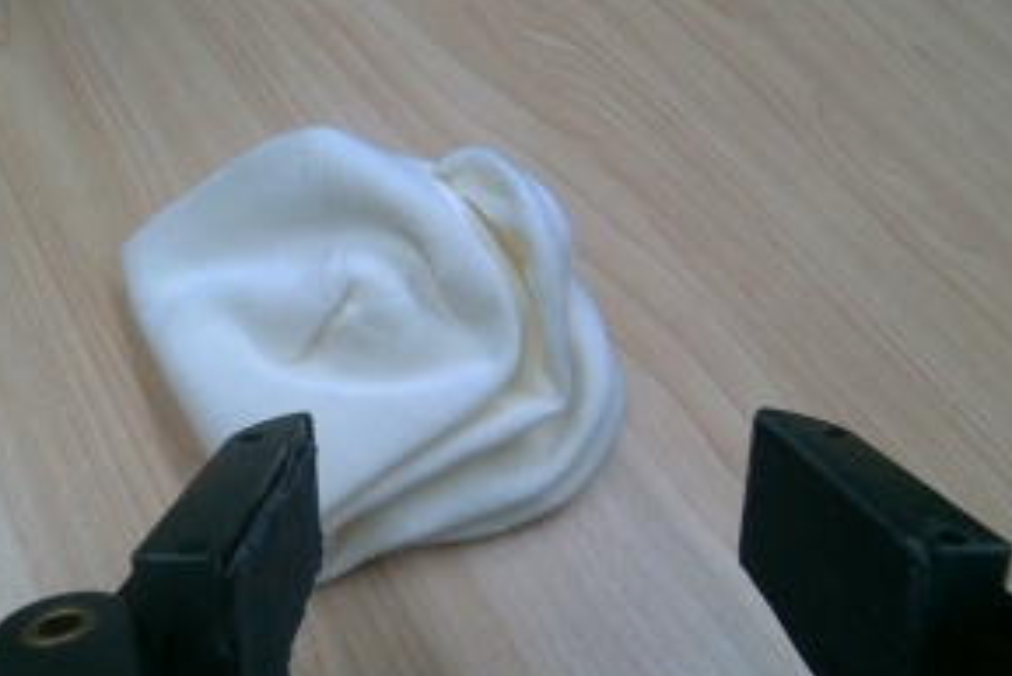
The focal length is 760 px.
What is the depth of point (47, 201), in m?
0.189
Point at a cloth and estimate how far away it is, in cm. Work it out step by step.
Location: (355, 292)
Endpoints: (301, 130), (449, 542)
Span in the image = √((449 − 301)² + (542 − 130)²) = 438 px
Real span ≈ 9.1 cm
Distance from the camera = focal length × real span ÷ span in the image = 760 × 9.1 ÷ 438 = 15.8 cm
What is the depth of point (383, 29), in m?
0.241
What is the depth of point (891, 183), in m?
0.248
